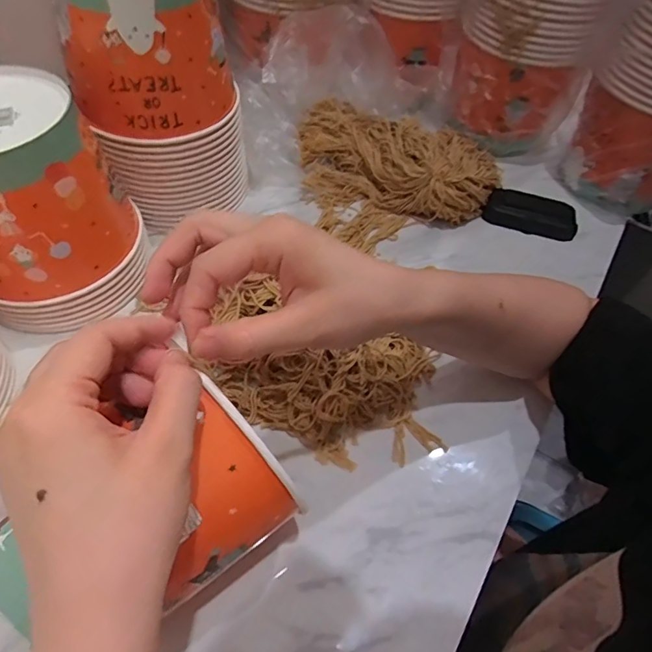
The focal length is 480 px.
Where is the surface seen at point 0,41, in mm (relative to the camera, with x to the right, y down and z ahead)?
(-308, -269, 451)

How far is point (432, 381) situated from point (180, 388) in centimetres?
28.9

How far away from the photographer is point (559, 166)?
0.627m

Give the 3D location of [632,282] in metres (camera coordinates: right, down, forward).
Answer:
(0.458, -0.065, 0.711)

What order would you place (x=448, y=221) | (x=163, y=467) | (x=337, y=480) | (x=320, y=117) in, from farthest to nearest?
(x=320, y=117) > (x=448, y=221) > (x=337, y=480) > (x=163, y=467)

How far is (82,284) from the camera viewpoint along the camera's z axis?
0.423 metres

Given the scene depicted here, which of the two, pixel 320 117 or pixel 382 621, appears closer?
pixel 382 621

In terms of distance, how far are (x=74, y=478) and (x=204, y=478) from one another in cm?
7.9

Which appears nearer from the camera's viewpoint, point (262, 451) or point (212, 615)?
point (262, 451)

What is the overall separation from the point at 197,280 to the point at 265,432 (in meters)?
0.200

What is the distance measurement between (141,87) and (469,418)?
411 mm

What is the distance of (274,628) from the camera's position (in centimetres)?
32.4

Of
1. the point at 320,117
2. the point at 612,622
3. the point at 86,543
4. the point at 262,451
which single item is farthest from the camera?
the point at 320,117

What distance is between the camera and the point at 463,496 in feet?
1.259

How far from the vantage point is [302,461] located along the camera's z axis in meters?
0.395

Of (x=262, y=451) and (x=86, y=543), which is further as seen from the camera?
(x=262, y=451)

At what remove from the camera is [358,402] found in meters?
0.406

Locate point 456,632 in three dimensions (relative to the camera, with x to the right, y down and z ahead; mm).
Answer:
(91, 213, 331)

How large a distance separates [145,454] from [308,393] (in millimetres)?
229

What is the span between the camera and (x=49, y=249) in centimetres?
38.6

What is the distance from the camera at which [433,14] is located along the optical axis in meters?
0.595

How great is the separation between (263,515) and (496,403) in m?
0.252

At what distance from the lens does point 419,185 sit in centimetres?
54.6
